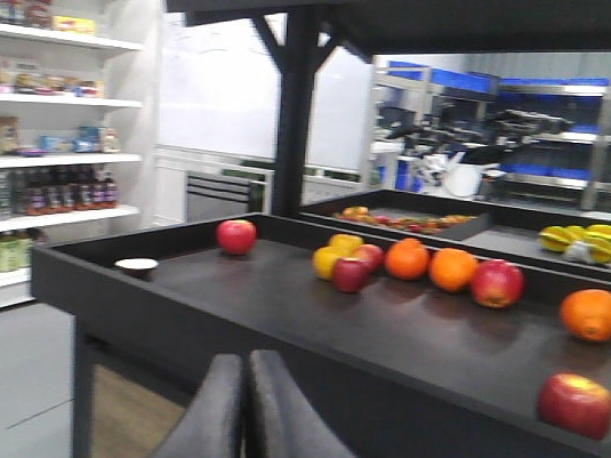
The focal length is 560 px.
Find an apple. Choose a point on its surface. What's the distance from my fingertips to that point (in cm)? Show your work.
Where the fingertips would meet: pixel (247, 392), depth ≈ 12.0 cm
Apple: pixel (234, 233), depth ≈ 138.5 cm
Ahead = object depth - fingertip depth = 138.5 - 12.0 = 126.5 cm
Right of the fingertips ≈ -2.9 cm
Down from the fingertips ≈ -7.3 cm
Distance = √(ahead² + right² + down²) = √(126.5² + (-2.9)² + (-7.3)²) = 126.7 cm
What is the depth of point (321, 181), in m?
2.324
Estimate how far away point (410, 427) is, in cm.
64.6
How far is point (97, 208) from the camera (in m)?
3.204
